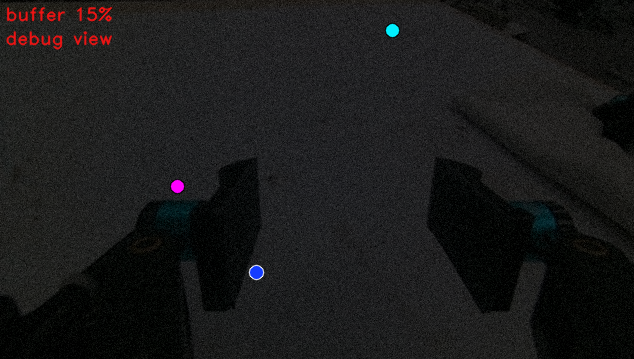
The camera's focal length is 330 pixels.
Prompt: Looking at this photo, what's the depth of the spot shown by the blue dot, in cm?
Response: 15.3 centimetres

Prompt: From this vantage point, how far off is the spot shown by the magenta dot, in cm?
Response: 17.8 centimetres

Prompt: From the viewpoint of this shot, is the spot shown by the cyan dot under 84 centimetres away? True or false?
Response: true

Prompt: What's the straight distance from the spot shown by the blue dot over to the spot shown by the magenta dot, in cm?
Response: 6.8 centimetres

